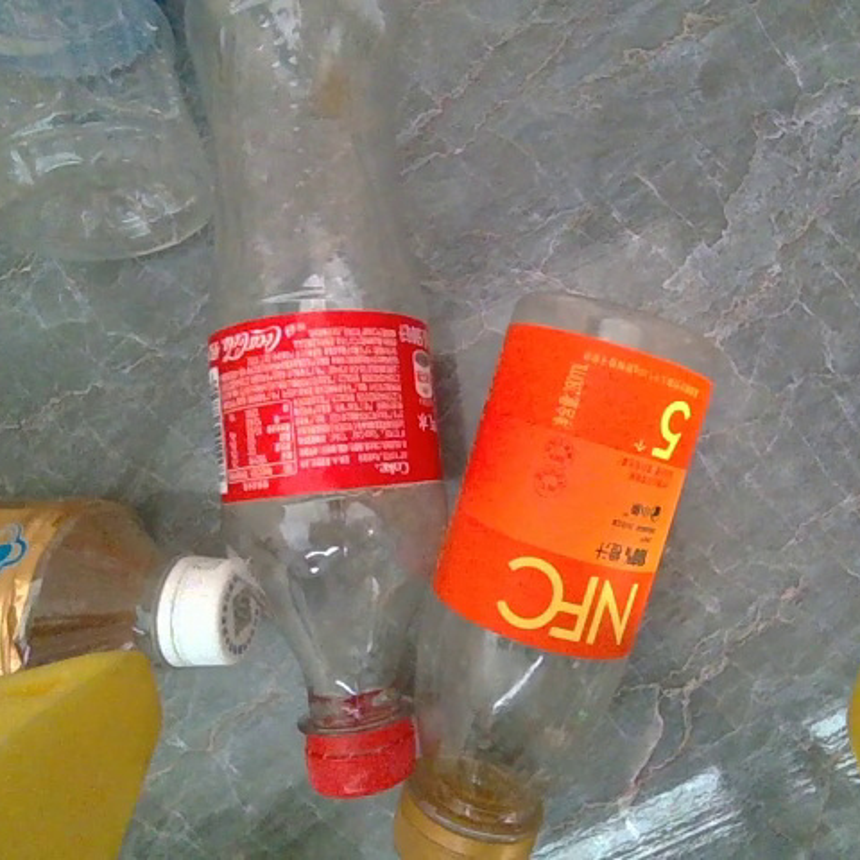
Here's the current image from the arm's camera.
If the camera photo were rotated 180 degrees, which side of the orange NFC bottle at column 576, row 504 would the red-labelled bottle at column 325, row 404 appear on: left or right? right
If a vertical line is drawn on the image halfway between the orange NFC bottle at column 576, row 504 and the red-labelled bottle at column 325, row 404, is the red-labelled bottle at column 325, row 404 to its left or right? left
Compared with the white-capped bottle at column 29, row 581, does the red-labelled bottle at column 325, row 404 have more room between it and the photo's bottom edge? yes
